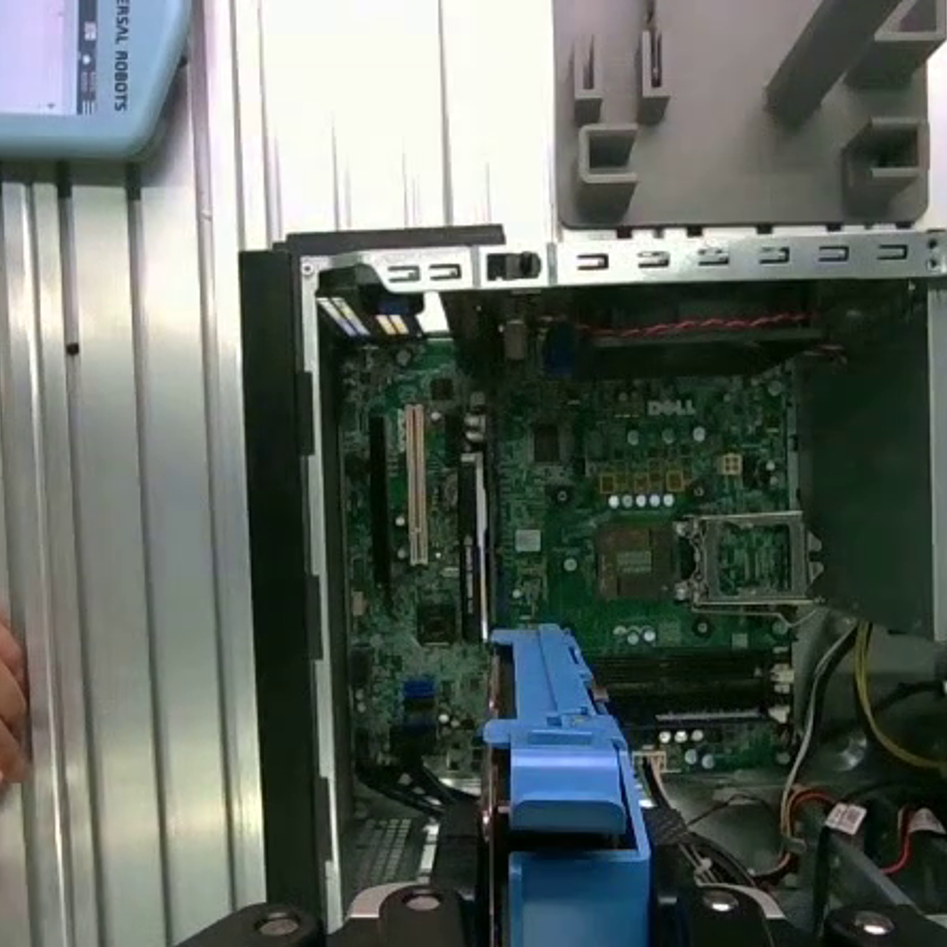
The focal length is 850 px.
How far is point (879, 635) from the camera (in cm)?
47.6
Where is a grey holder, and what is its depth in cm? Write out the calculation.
Position in the image: (707, 111)
Endpoints: (558, 113), (926, 113)
Apparent size = 926 - 558 = 368 px
True size: about 20.6 cm
Depth = focal length * true size / apparent size = 850 * 20.6 / 368 = 47.6 cm
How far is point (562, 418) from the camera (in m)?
0.464
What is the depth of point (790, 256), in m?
0.305
